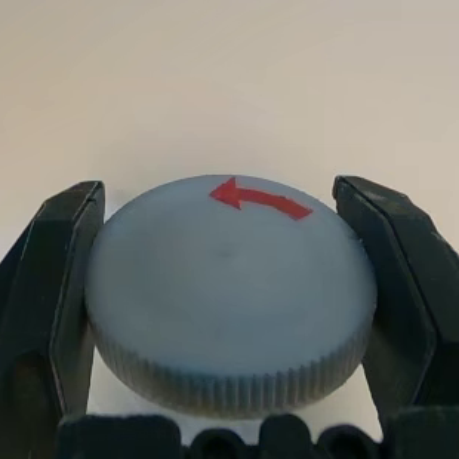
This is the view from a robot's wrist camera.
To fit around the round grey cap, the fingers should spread 0.048 meters.
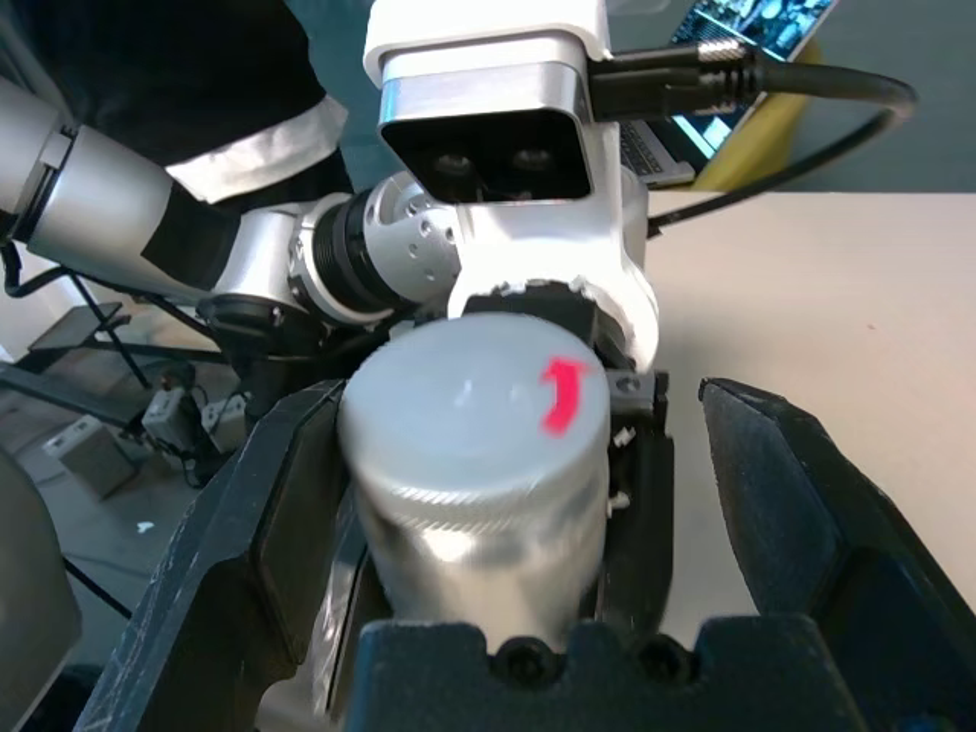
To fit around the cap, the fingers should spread 0.051 meters.
